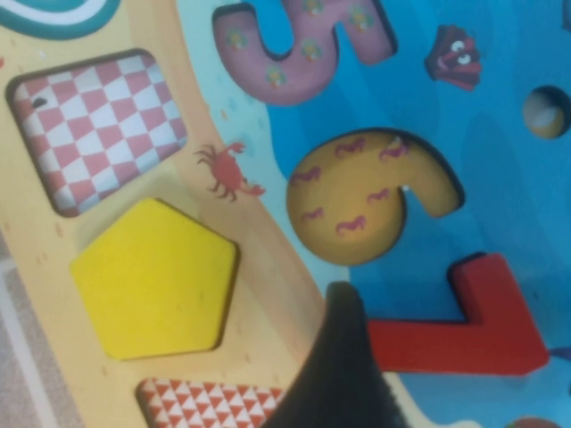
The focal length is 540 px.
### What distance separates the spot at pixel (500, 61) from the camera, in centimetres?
12.9 cm.

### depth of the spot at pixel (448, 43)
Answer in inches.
5.1 in.

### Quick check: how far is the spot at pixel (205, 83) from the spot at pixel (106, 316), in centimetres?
5.7 cm.

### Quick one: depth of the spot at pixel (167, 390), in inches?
5.0 in.

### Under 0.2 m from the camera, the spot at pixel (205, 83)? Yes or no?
Yes.

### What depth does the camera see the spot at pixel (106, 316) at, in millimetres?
117 mm.

